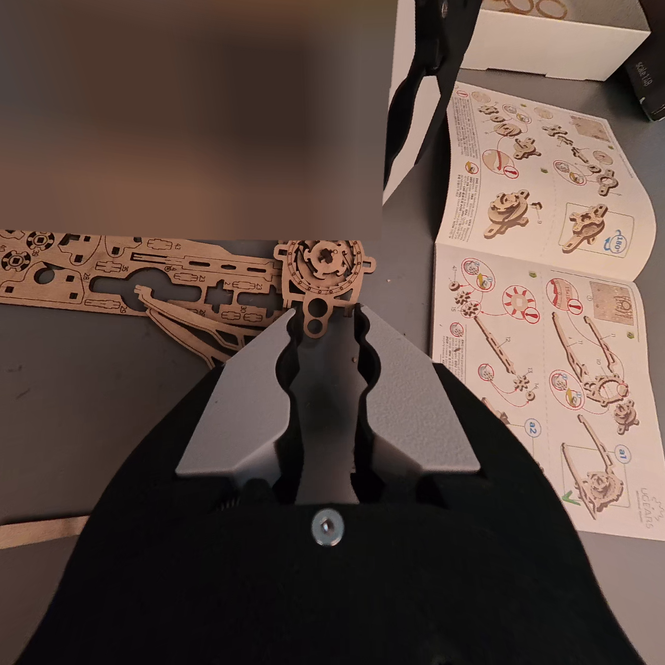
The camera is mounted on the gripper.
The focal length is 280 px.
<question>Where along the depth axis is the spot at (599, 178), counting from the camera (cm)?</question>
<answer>19.0 centimetres, roughly.</answer>
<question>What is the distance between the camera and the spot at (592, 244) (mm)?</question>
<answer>That's 181 millimetres.</answer>
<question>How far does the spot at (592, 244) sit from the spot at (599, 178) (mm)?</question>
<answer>They're about 50 millimetres apart.</answer>
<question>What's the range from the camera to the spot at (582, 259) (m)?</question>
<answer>The depth is 0.184 metres.</answer>
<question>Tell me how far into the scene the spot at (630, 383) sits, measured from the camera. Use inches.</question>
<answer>6.7 inches or so.</answer>
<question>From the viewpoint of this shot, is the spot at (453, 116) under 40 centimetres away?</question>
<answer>Yes</answer>
